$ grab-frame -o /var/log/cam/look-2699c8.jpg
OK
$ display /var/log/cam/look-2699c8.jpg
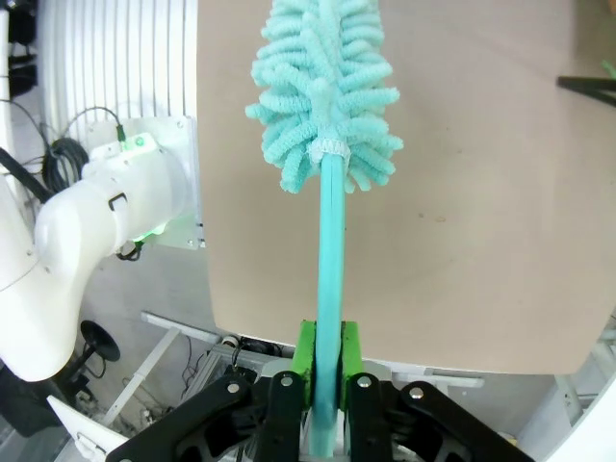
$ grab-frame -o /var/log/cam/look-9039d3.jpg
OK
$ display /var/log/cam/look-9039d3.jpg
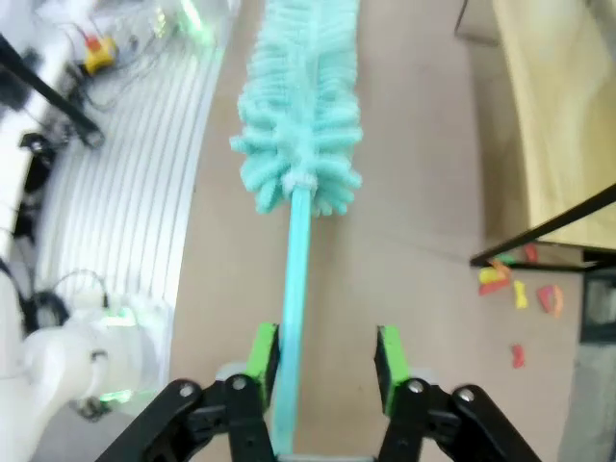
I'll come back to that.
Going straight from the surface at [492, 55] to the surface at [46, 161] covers 93.8 centimeters.
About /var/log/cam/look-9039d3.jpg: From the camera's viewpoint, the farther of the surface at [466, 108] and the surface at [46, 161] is the surface at [46, 161].
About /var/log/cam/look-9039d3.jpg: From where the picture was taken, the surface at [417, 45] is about 47.4 centimeters away.
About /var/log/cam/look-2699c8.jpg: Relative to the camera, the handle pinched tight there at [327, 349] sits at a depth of 13.2 centimeters.
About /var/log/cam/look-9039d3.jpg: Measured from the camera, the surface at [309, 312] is 44.9 centimeters away.
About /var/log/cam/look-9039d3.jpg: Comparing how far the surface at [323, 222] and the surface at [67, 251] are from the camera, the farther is the surface at [67, 251].
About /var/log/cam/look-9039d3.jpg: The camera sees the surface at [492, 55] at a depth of 44.1 centimeters.
